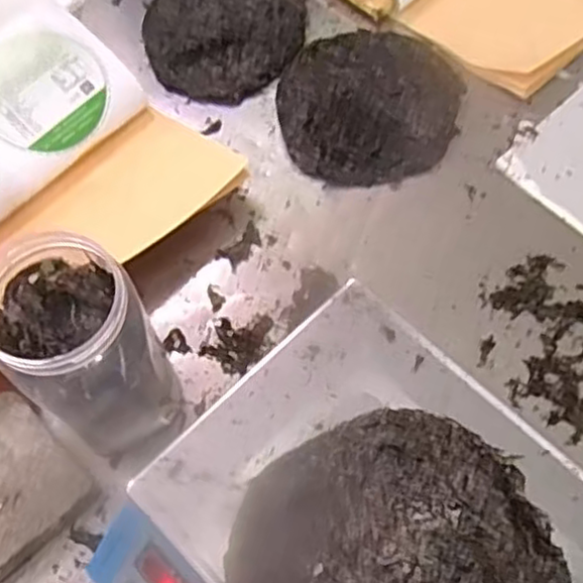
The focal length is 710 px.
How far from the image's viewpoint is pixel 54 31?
2.751 feet

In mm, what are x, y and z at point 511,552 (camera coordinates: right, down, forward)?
(134, 159, 427)

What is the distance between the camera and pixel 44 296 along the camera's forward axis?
0.569 metres

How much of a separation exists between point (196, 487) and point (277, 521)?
61mm

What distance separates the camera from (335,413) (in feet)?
1.613

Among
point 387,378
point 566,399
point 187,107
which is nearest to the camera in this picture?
point 387,378

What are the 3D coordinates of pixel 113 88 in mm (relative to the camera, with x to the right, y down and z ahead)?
(-204, -230, 830)

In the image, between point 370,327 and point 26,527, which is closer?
point 370,327

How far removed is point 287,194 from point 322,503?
43.8cm

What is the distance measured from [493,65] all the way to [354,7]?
7.43 inches

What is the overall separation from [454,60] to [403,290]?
1.026 feet

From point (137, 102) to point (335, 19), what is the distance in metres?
0.275

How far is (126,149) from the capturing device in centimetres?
82.7

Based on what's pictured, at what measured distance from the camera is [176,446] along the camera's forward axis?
0.484 metres

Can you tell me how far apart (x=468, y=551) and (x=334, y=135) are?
511 mm

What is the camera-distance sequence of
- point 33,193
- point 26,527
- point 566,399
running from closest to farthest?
point 26,527
point 566,399
point 33,193

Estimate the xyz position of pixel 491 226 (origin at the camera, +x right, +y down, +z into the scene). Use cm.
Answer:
(21.4, -6.8, 78.6)

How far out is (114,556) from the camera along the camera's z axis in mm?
515

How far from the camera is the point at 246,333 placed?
732 mm

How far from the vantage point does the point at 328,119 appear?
82.6cm

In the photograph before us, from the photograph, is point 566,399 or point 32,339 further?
point 566,399

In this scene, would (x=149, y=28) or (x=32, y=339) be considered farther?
(x=149, y=28)

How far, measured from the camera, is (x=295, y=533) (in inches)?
17.48
